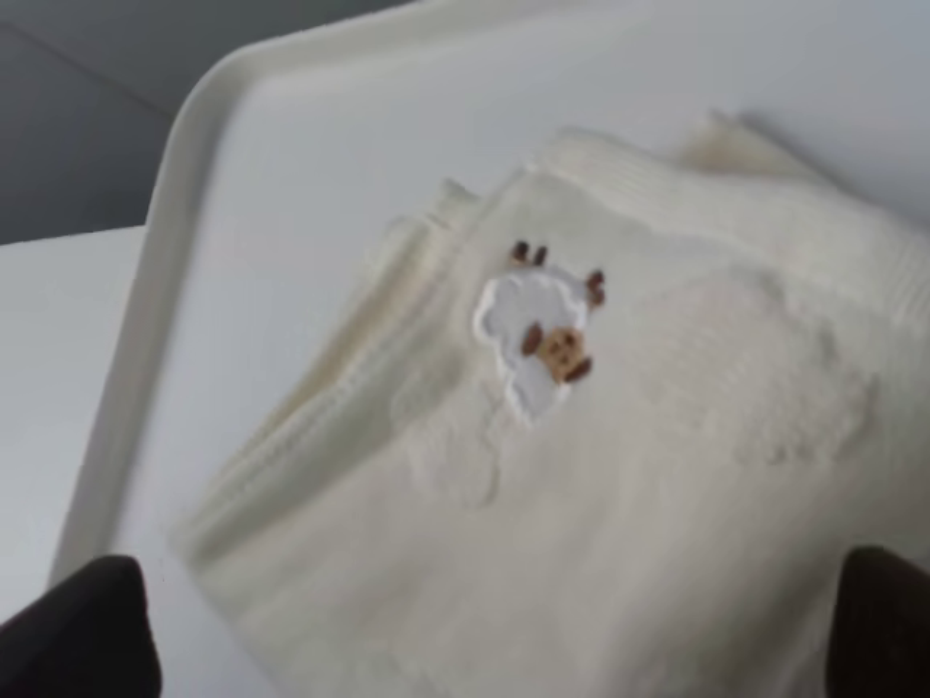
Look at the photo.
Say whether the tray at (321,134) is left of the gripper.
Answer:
yes
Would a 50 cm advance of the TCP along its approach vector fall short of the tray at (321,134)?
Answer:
no
